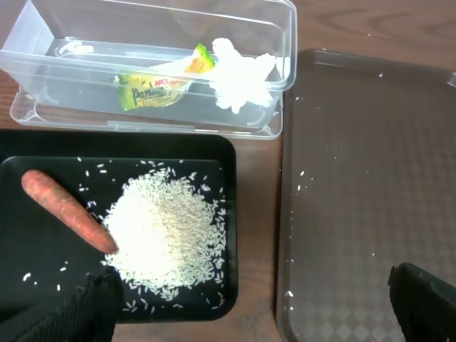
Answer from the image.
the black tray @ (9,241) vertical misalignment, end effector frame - 12.4 cm down
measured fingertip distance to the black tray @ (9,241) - 32.2 cm
